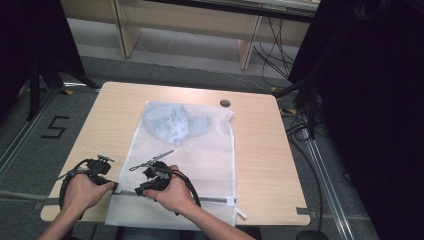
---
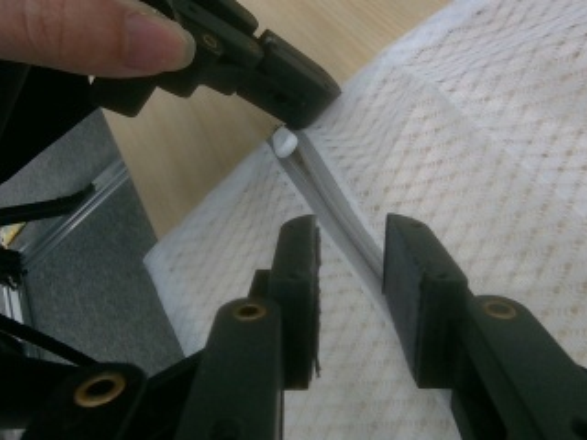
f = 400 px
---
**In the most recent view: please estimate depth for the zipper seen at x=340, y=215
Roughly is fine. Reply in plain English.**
Around 16 centimetres.

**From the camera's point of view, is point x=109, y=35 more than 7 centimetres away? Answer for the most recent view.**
yes

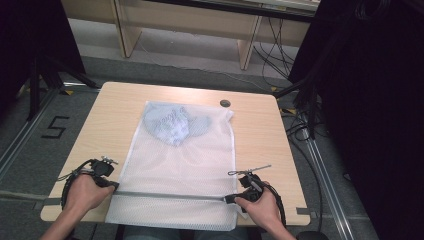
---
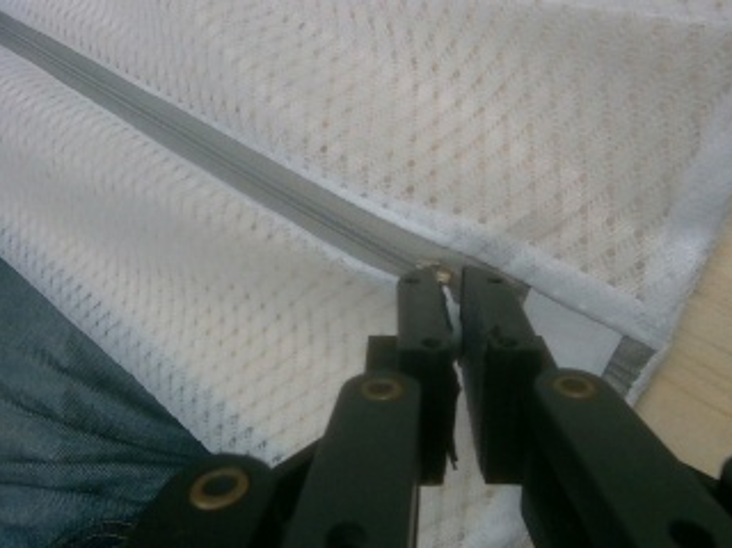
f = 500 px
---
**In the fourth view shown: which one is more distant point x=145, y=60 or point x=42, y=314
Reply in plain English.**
I think point x=42, y=314.

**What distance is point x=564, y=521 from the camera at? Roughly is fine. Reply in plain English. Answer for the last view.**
It's roughly 6 centimetres from the lens.

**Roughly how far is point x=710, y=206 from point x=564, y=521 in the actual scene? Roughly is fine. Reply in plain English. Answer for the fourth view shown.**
That's roughly 10 centimetres.

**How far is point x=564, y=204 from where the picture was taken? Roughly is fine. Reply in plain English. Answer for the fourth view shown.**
13 centimetres.

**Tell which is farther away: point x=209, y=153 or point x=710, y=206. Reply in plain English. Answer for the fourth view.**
That's point x=209, y=153.

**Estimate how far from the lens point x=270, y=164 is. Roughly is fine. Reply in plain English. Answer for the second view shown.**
Estimated at 18 centimetres.

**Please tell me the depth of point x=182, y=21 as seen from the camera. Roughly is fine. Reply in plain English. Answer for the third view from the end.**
12 centimetres from the camera.

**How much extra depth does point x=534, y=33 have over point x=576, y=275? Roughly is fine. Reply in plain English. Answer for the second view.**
Point x=534, y=33 is 3 centimetres farther back.

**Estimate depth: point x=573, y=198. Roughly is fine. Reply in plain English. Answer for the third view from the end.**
About 13 centimetres from the camera.

